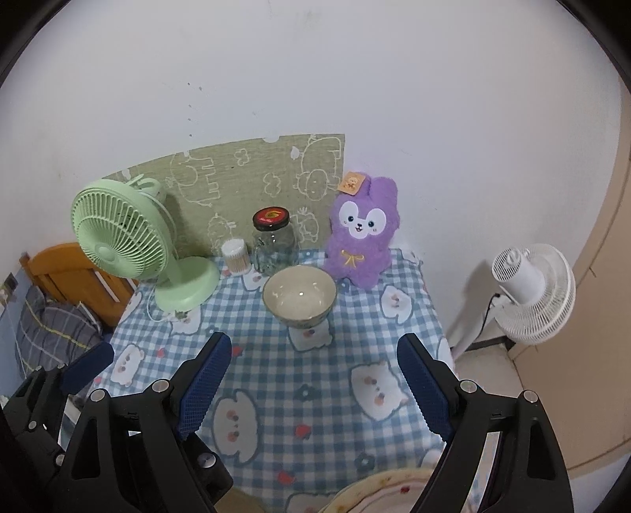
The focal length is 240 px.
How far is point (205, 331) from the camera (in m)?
0.429
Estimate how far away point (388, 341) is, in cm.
40.1
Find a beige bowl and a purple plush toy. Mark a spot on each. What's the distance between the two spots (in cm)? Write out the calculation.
Beige bowl: pixel (299, 294), depth ≈ 44.7 cm
Purple plush toy: pixel (364, 219), depth ≈ 43.3 cm
Gap in the image plane ≈ 18.3 cm
Depth gap = 44.7 − 43.3 = 1.4 cm
Total distance = √(gap in the image plane² + depth gap²) = √(18.3² + 1.4²) = 18.4 cm
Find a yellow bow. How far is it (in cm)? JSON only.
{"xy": [351, 259], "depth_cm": 46.1}
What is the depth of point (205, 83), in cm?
31.3
